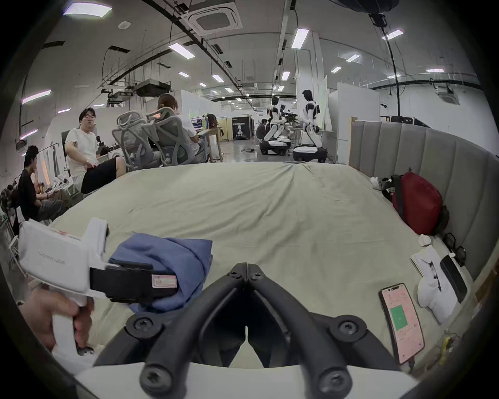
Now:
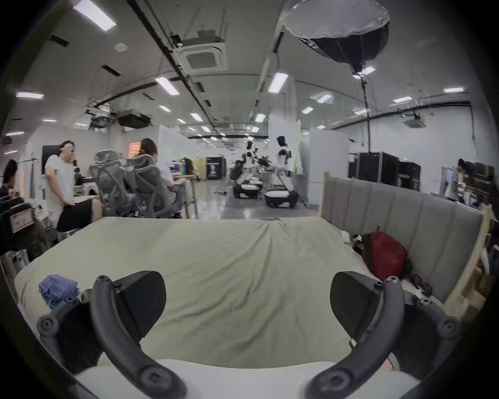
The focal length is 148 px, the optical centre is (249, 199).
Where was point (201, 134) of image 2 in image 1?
[224, 95]
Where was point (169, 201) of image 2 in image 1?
[192, 152]
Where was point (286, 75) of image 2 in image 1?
[308, 31]
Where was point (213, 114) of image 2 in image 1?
[235, 75]
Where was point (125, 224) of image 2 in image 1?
[147, 173]
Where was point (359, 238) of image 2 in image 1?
[389, 180]
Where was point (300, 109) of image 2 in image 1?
[328, 68]
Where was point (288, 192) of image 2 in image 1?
[316, 148]
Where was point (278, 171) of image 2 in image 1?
[306, 126]
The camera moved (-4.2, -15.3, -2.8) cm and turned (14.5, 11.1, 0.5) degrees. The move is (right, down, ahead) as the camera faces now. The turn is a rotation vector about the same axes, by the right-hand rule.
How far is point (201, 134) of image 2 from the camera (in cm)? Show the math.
In image 1: (224, 95)
Lens distortion: too large to triangulate
Depth ≈ 730.2 cm
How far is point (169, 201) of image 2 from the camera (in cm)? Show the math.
In image 1: (192, 152)
Lens distortion: too large to triangulate
Depth ≈ 143.9 cm
